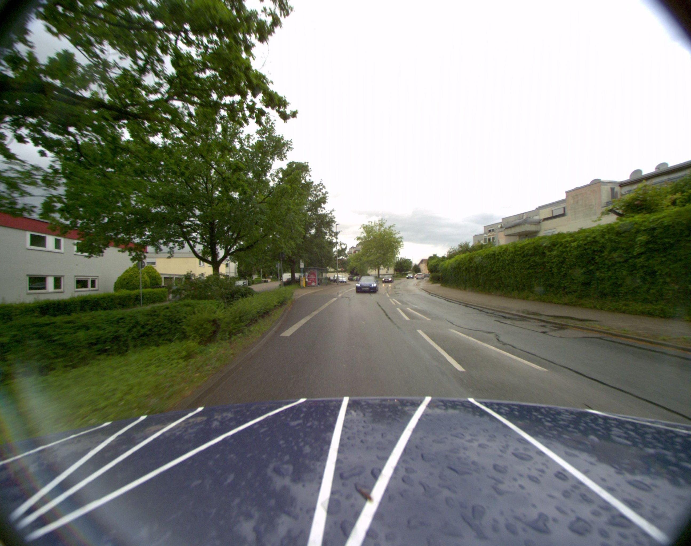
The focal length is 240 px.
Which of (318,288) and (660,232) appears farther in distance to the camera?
(318,288)

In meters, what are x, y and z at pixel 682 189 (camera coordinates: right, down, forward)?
(18.17, -4.65, 13.14)

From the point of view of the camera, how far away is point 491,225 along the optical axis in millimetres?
61085

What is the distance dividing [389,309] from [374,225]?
6262cm

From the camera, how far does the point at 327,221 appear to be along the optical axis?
3291cm

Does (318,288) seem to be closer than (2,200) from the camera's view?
No

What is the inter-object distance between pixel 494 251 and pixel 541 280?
12.4 ft

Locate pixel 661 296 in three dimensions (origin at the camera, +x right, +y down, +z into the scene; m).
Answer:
(9.70, 0.64, 7.50)

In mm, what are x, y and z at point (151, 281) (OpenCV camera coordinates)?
(-17856, 561, 22169)

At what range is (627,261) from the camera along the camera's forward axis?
811 centimetres

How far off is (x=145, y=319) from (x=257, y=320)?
251cm

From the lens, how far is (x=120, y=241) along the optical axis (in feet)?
40.6

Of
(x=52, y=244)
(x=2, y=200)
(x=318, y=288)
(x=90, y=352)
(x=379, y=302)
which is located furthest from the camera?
(x=318, y=288)

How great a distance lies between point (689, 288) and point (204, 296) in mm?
13879

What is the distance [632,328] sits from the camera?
669 cm

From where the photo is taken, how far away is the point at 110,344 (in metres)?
4.17

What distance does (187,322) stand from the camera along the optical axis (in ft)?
14.9

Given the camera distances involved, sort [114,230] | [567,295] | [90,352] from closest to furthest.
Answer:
[90,352], [114,230], [567,295]

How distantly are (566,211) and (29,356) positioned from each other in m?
36.9

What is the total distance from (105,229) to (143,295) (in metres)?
10.1

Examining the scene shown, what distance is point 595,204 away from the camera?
2149cm

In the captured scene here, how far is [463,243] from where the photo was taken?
157ft

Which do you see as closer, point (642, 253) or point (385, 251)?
point (642, 253)
